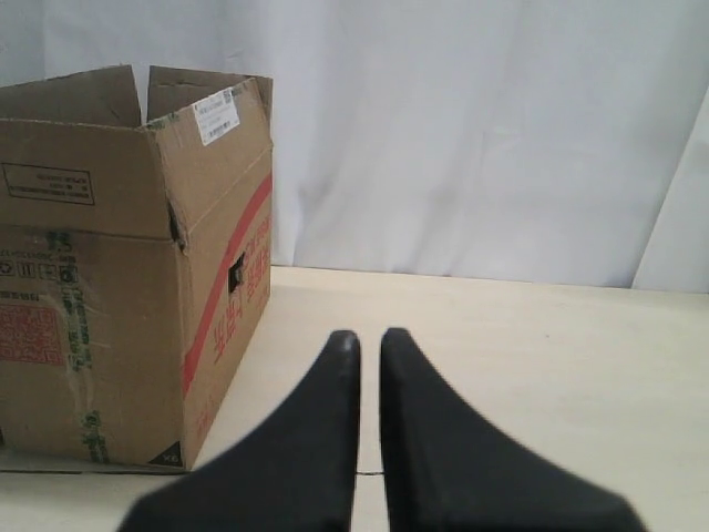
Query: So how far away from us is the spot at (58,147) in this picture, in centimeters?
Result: 29.7
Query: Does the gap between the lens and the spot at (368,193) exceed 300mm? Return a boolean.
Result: True
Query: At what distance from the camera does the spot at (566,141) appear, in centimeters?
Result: 65.8
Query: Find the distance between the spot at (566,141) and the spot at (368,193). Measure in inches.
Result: 9.7
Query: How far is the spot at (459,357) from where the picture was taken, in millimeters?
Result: 554
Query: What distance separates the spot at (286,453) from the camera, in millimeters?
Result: 68
